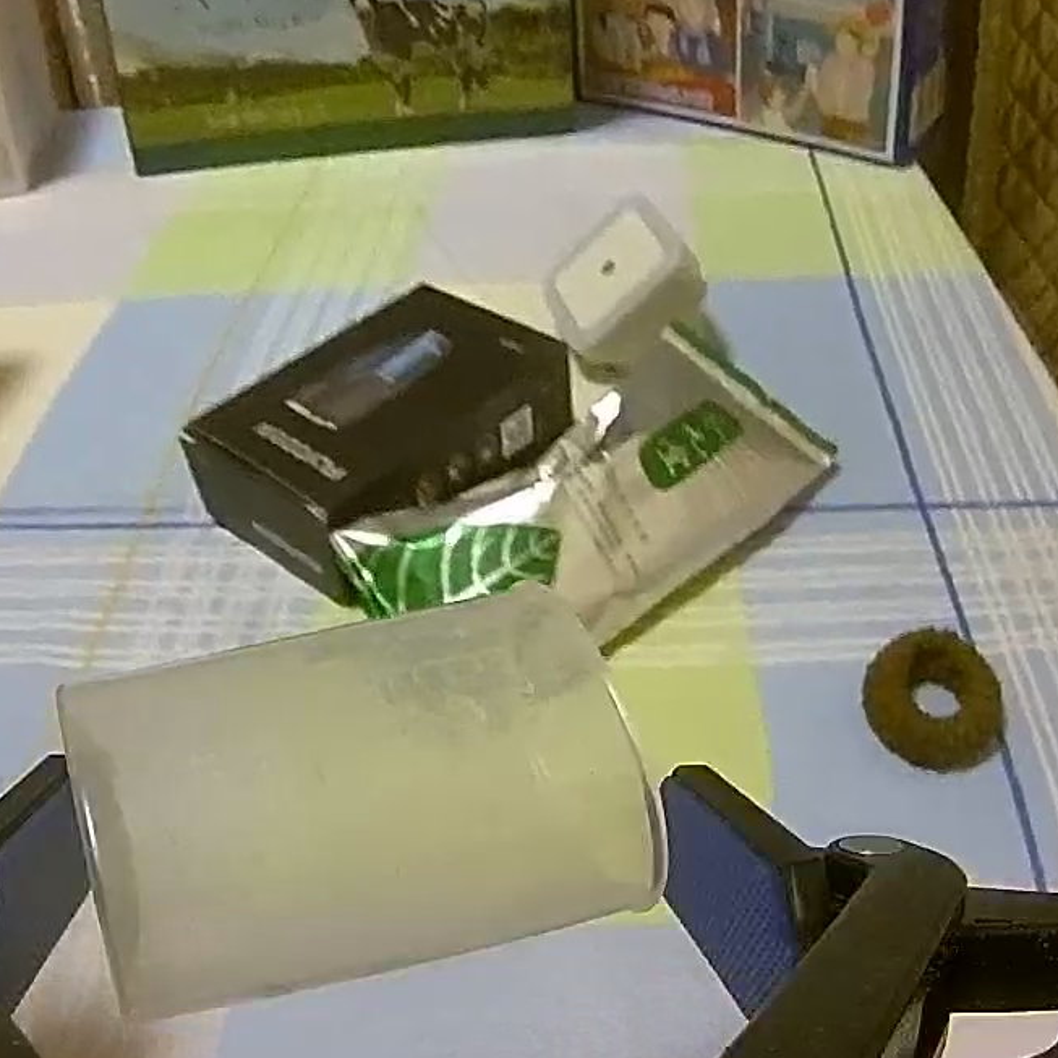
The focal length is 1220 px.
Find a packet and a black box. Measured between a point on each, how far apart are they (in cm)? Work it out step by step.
Packet: at (684, 460), depth ≈ 40.3 cm
Black box: at (431, 394), depth ≈ 43.8 cm
Offset across the image ≈ 8.8 cm
Depth offset = 43.8 - 40.3 = 3.5 cm
Distance = sqrt(offset across the image^2 + depth offset^2) = sqrt(8.8^2 + 3.5^2) = 9.5 cm
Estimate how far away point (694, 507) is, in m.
0.400
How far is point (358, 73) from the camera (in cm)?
69.1
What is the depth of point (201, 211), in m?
0.686
